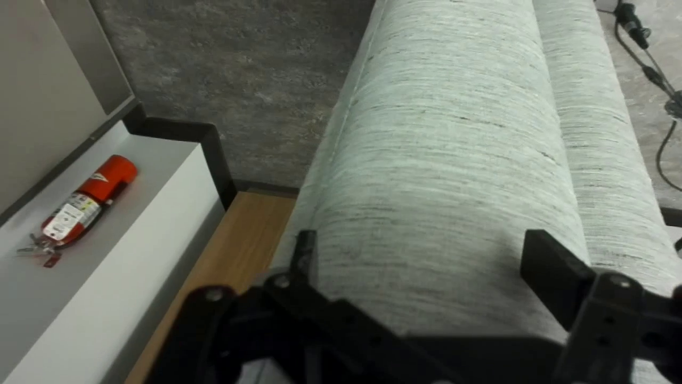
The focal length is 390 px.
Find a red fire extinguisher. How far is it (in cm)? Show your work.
Pixel: (76, 215)
Edge pixels: (69, 196), (95, 222)
Apparent span = sqrt((95 - 69)**2 + (222 - 196)**2) = 37 px
Physical span ~ 14.8 cm
Depth = focal length * physical span / apparent span = 390 * 14.8 / 37 = 156.0 cm
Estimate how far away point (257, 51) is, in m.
1.666
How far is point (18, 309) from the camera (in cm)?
141.6
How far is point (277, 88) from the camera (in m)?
1.790
